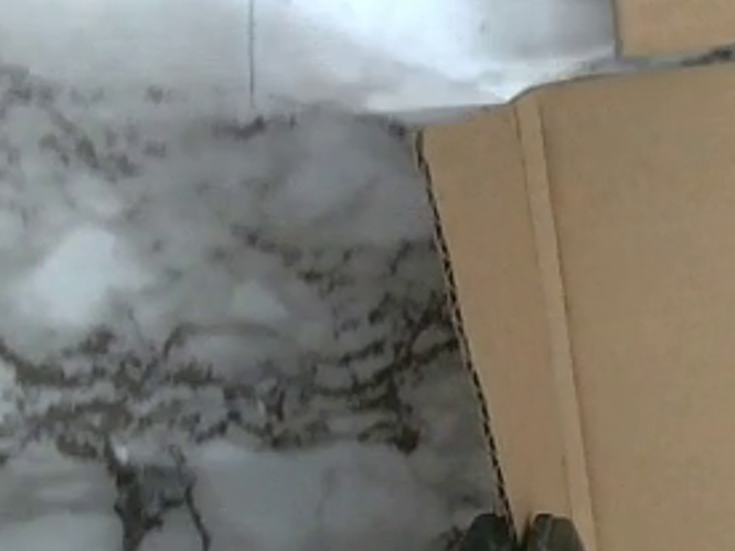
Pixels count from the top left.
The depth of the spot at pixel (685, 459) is 0.191 meters.
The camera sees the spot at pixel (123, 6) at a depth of 0.162 meters.
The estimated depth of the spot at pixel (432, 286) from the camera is 0.178 meters.
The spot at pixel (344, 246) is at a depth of 0.173 meters.
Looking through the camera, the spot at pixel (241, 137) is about 0.168 meters away.
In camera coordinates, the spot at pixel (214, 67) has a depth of 0.166 meters.
